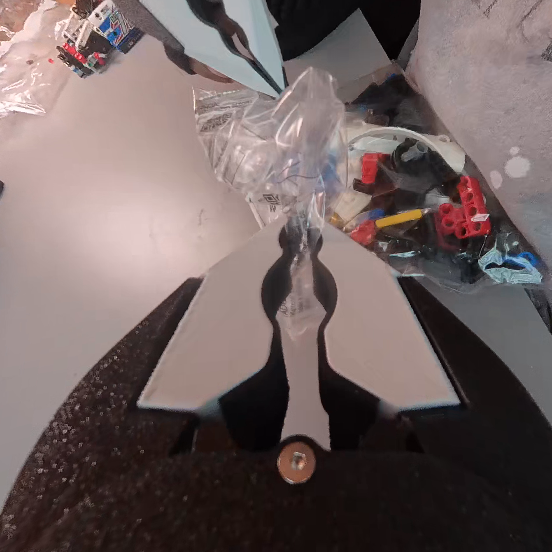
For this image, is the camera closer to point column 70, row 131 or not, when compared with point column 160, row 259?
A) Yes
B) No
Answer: B
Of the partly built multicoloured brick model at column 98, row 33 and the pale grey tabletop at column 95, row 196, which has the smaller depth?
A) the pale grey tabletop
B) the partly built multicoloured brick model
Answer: A
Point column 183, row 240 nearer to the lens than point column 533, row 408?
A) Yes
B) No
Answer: B
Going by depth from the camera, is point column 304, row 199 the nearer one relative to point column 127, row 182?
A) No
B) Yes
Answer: B
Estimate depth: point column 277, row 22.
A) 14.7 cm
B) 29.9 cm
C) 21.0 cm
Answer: B
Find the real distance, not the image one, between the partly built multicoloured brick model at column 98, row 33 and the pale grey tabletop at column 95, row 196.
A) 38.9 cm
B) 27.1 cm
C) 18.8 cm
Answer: B
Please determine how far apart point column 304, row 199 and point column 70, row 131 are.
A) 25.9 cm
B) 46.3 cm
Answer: B
